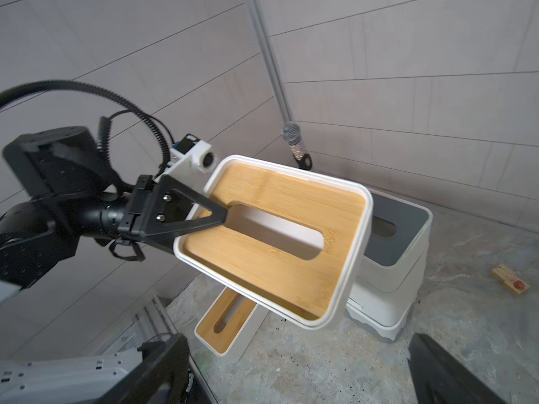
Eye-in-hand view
Sideways move to line up with the matte grey lid at <384, 250>, please. A rough figure will do. right: 12 cm
What is the projected distance from the fingertips to the matte grey lid at <384, 250> along the approach direction? A rough figure will do. 21 cm
